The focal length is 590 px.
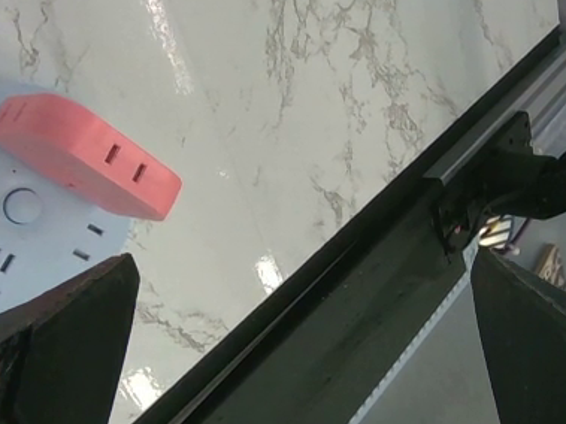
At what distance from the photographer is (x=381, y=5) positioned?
0.436 m

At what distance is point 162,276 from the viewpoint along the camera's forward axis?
0.335 m

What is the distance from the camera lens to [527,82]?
651 mm

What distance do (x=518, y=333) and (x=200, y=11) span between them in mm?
268

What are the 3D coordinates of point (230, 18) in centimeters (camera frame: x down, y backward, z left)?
(-11.3, -34.0, 3.0)

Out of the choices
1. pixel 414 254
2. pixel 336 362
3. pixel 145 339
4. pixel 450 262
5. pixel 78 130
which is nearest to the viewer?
pixel 78 130

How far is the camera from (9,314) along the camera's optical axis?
4.08 inches

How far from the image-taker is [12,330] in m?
0.096

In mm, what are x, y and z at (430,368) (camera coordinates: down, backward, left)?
(151, -565, -143)

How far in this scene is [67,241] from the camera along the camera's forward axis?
258 millimetres

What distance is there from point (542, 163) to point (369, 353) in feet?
0.781

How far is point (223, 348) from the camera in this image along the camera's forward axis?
380 mm

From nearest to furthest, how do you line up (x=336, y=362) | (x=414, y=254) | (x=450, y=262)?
1. (x=336, y=362)
2. (x=414, y=254)
3. (x=450, y=262)

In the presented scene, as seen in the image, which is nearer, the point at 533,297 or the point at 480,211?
the point at 533,297

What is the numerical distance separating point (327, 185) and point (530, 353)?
1.046 ft

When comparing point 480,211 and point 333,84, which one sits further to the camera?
point 480,211

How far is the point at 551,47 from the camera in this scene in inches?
27.82

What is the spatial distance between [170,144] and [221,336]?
12.8 centimetres

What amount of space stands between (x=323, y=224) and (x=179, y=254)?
124mm

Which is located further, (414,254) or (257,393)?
(414,254)

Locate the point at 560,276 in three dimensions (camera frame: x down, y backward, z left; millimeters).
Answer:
(86, -761, -369)

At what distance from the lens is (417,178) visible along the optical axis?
1.721ft

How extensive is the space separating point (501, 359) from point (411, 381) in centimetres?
44.1
